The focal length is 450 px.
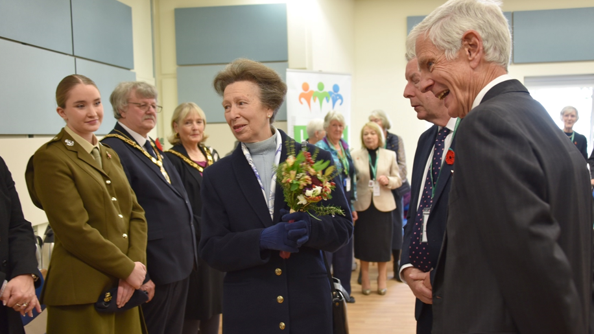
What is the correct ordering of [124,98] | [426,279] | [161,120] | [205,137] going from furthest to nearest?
[161,120]
[205,137]
[124,98]
[426,279]

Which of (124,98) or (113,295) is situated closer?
(113,295)

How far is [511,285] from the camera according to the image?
91cm

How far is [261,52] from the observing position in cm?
605

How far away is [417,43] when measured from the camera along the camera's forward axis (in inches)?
49.3

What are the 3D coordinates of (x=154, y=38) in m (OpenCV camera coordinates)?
(-1.93, -1.73, 6.05)

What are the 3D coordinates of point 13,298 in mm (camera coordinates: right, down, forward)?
(-1152, 534, 1822)

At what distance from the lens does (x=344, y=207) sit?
1950 mm

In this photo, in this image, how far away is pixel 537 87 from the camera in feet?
27.1

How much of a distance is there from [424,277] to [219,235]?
2.69 ft

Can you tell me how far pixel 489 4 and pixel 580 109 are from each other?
857 cm

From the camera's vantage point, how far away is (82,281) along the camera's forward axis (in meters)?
1.96

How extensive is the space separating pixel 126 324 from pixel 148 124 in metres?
1.17

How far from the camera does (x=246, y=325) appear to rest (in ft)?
5.86

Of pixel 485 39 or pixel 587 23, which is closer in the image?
pixel 485 39

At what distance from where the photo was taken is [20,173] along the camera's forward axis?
11.3 feet

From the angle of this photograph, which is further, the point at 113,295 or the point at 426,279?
the point at 113,295

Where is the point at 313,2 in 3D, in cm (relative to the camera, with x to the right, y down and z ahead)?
(23, -226, 616)

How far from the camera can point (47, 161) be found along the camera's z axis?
1.97m

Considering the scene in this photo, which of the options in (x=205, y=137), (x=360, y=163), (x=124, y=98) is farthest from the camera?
(x=360, y=163)

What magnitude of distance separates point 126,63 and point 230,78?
3.63 metres

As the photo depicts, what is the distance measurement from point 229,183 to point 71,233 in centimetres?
72

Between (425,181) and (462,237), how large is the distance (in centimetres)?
77
